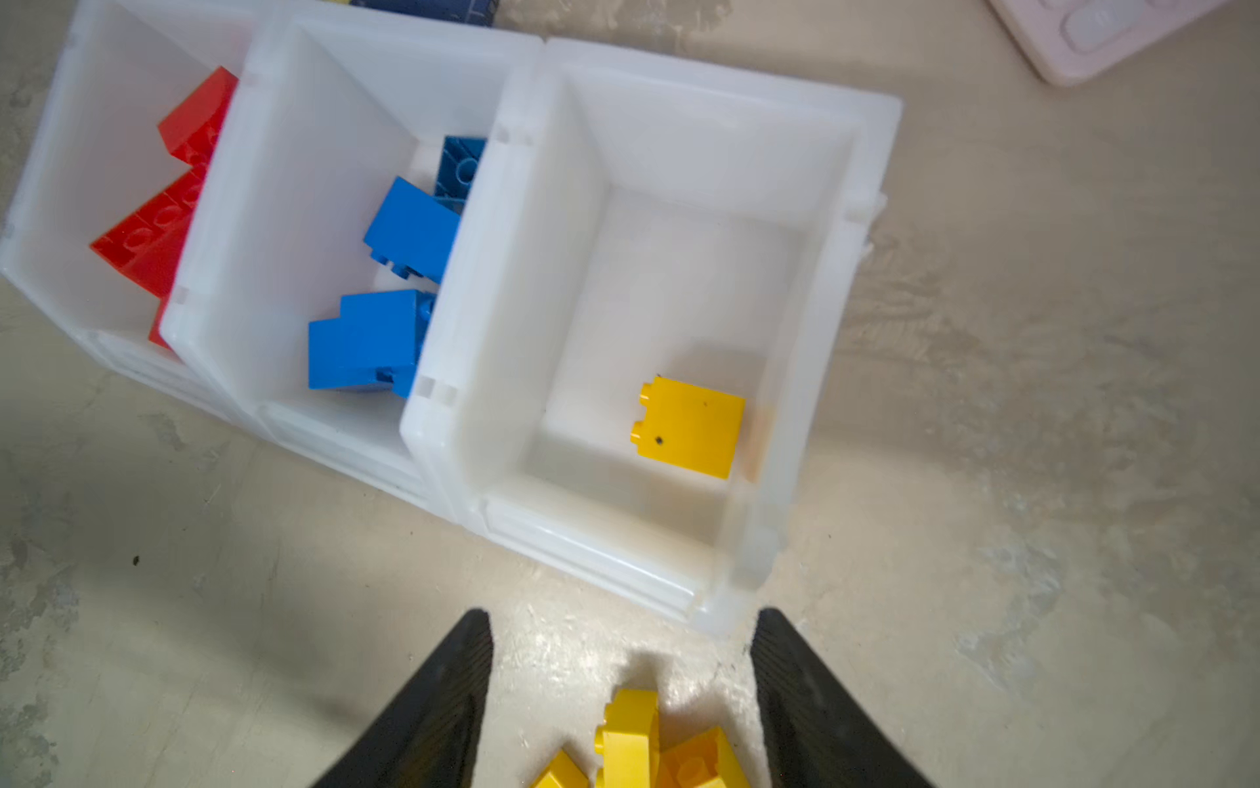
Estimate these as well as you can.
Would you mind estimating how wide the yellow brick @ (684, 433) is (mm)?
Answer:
38 millimeters
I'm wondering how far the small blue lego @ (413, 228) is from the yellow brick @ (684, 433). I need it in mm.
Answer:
173 millimeters
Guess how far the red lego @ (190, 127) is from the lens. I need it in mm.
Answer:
230 millimeters
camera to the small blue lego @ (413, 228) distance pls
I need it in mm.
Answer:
233 millimeters
